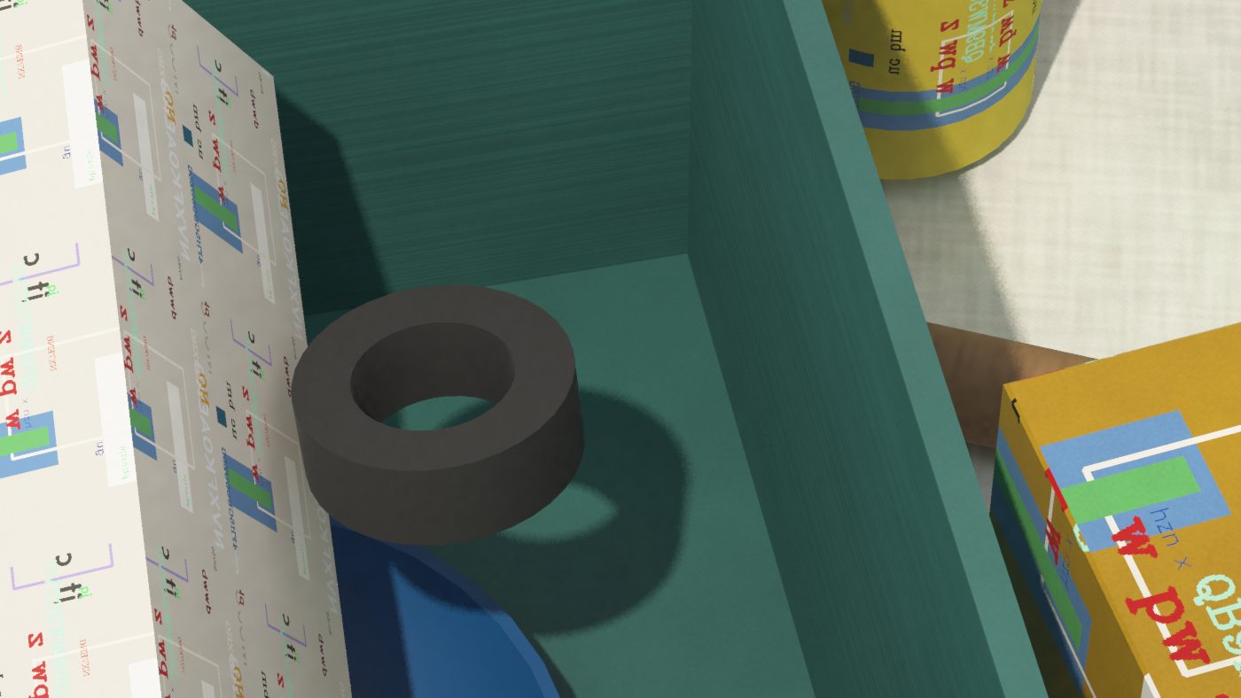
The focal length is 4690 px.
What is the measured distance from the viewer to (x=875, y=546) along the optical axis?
910mm

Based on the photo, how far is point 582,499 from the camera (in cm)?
104.5

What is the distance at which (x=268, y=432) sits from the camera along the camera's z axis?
896 millimetres

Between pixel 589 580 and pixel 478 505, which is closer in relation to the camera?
pixel 478 505

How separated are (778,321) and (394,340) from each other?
10.2 cm

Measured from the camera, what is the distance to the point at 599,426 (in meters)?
1.06

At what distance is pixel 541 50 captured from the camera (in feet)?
3.36

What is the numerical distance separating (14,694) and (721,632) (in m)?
0.24

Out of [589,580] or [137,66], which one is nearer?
[137,66]

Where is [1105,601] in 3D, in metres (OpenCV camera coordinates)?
(0.088, 0.046, 0.852)

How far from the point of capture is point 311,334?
3.523 feet

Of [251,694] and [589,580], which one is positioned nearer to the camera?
[251,694]

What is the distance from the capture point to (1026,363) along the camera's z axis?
3.413ft

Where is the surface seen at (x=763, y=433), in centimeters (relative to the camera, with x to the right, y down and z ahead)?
(3.1, 1.8, 102.2)

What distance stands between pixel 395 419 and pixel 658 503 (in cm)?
6.4

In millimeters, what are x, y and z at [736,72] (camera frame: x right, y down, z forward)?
(24, -58, 980)

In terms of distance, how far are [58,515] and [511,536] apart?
0.22 meters

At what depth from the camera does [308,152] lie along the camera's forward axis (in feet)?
3.39

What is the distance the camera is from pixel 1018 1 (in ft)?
3.51

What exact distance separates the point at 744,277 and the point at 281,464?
0.496 feet

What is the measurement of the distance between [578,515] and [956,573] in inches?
8.60
